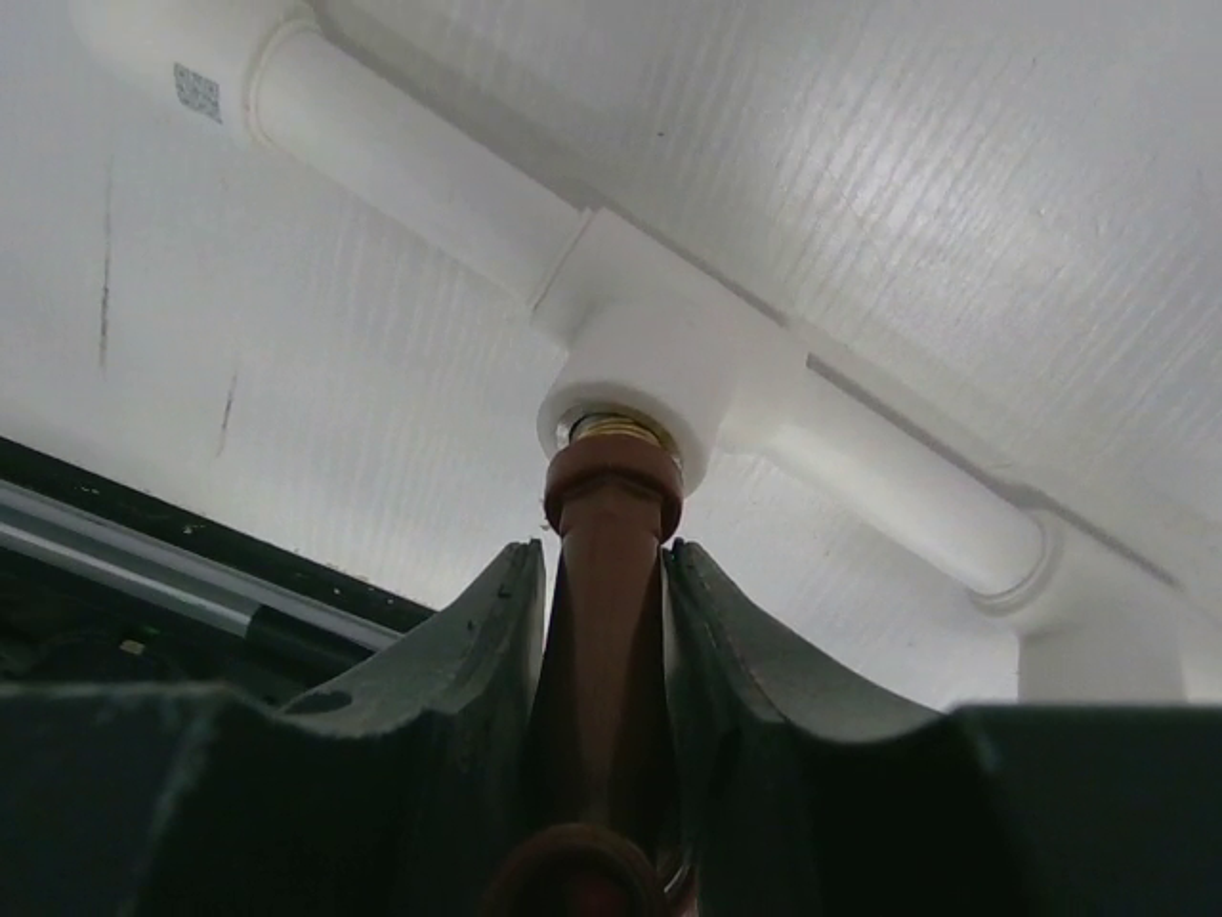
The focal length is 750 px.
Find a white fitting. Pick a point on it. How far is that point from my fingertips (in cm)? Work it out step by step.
Where the fingertips would meet: at (606, 556), depth ≈ 14.9 cm
White fitting: at (1096, 625), depth ≈ 19.4 cm
Ahead = object depth - fingertip depth = 19.4 - 14.9 = 4.5 cm
Right of the fingertips ≈ 12.9 cm
Down from the fingertips ≈ 2.4 cm
Distance = sqrt(ahead^2 + right^2 + down^2) = sqrt(4.5^2 + 12.9^2 + 2.4^2) = 13.9 cm
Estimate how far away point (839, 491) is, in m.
0.194
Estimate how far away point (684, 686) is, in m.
0.098
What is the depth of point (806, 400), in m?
0.180
